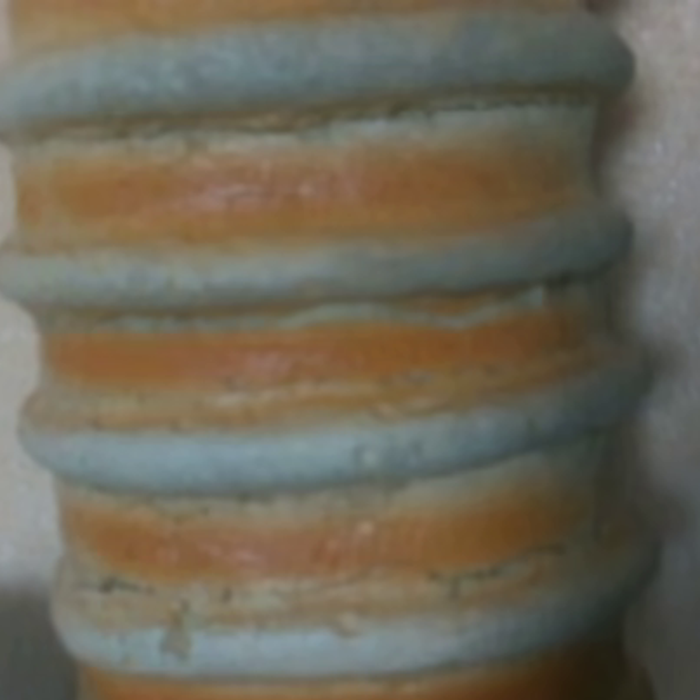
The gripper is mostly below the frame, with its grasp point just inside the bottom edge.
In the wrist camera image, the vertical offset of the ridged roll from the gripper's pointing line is 2.3 inches up.
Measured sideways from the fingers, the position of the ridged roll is 0.3 inches to the left.
